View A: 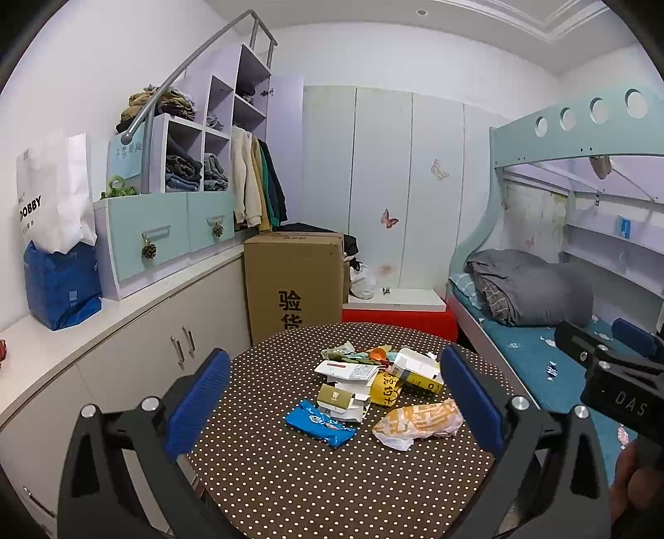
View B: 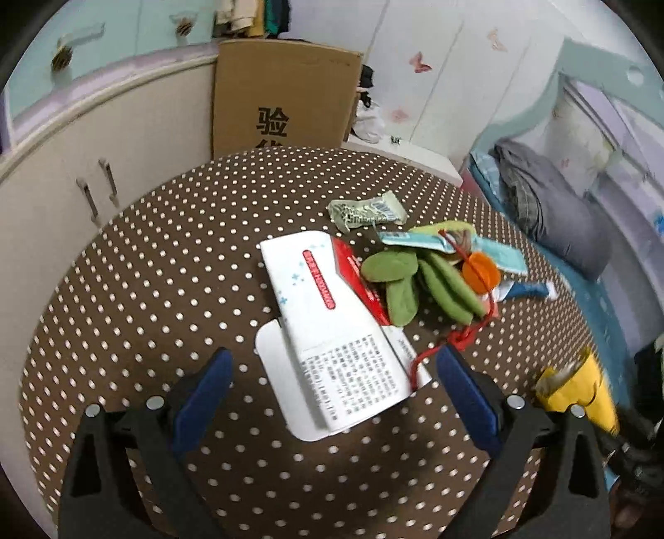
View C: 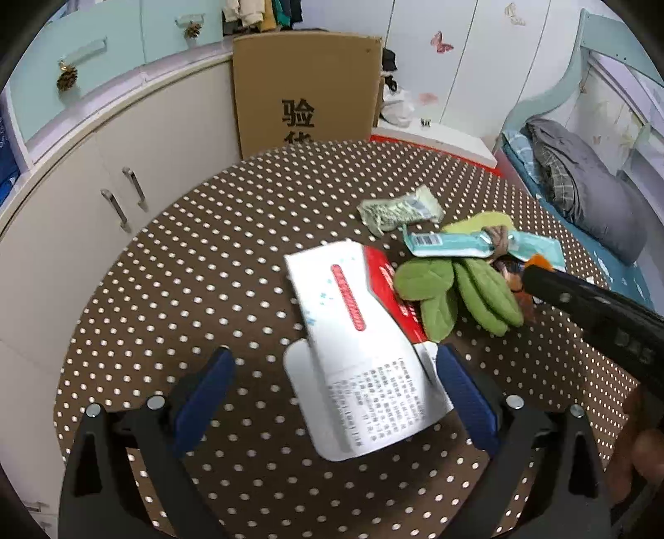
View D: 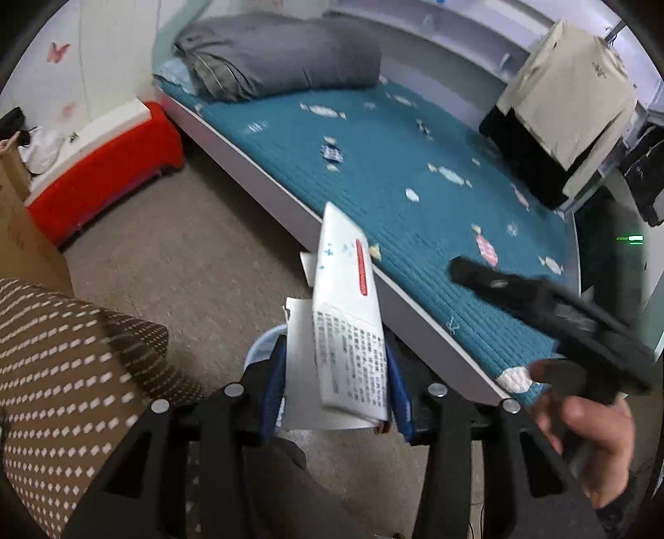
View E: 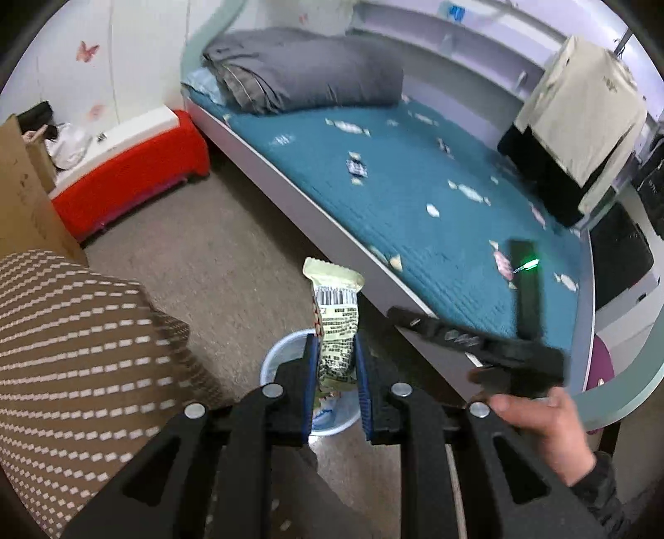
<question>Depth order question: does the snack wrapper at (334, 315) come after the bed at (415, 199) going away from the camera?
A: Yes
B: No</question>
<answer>B</answer>
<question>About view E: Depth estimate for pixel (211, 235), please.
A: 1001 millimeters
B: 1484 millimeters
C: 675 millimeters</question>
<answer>A</answer>
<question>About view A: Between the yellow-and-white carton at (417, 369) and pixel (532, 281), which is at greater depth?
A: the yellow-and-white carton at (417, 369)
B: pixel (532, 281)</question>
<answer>B</answer>
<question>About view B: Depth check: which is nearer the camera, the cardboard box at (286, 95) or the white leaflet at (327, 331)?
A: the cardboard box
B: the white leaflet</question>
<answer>B</answer>
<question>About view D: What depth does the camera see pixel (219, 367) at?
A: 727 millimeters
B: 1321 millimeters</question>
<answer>A</answer>
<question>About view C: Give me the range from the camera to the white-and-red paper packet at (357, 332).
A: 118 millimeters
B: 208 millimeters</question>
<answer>A</answer>
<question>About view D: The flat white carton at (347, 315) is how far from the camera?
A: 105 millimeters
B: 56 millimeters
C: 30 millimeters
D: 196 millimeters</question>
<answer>A</answer>
